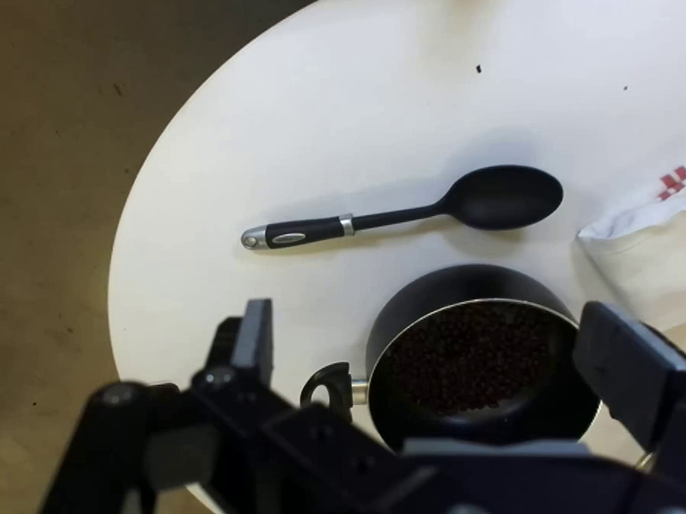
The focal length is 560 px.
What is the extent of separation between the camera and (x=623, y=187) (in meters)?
0.604

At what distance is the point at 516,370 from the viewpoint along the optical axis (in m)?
0.691

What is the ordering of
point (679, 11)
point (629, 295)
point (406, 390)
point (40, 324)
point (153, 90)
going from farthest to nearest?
point (40, 324)
point (153, 90)
point (406, 390)
point (629, 295)
point (679, 11)

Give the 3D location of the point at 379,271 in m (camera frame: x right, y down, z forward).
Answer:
(0.043, 0.018, 0.663)

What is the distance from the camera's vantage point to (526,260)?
648 mm

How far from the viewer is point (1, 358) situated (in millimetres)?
1747

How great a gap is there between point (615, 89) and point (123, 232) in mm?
552

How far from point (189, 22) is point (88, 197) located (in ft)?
1.796

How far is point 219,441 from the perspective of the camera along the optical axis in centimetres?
11.2

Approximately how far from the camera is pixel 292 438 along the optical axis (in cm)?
9.0

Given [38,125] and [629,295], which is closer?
[629,295]

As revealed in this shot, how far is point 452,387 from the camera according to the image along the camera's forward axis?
0.704 metres

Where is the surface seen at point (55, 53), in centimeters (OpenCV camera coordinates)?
(-70.0, -49.7, 133.5)

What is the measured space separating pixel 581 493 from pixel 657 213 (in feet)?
1.892

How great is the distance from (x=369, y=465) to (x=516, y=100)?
0.547m

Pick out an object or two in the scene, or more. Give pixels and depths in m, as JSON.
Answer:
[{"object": "pot", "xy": [462, 286], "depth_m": 0.587}]

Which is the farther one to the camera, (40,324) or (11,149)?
(40,324)

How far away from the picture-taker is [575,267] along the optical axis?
2.124 feet
